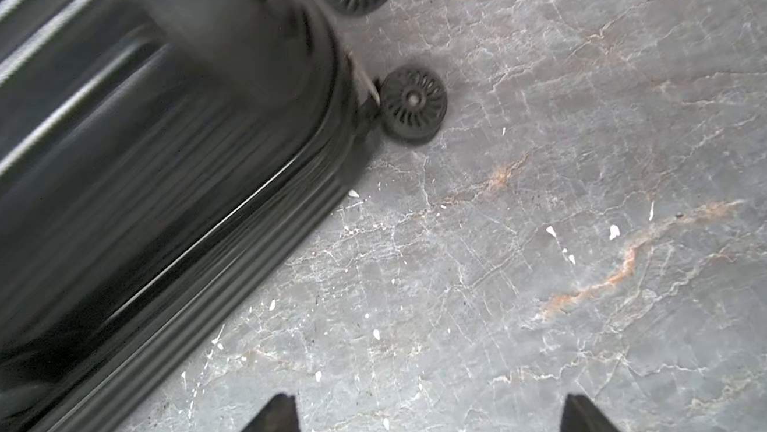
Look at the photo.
Give me the width of the wheel at (414, 93), please.
Answer: 2.2 inches
What distance is the wheel at (414, 93) from the camera at?
Answer: 12.8 inches
